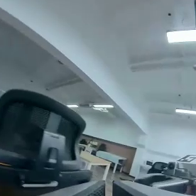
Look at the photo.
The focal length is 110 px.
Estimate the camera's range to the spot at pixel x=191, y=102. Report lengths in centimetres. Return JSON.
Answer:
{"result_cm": 304.8}
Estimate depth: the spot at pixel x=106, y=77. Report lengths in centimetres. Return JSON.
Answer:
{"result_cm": 234.7}
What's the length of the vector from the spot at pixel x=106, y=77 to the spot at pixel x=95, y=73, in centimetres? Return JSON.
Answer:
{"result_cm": 35.5}
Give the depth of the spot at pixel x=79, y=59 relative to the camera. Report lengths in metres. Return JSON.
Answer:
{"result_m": 1.821}
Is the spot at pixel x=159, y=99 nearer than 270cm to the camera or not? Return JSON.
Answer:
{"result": false}
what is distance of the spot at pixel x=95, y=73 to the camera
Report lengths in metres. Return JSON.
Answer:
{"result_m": 2.081}
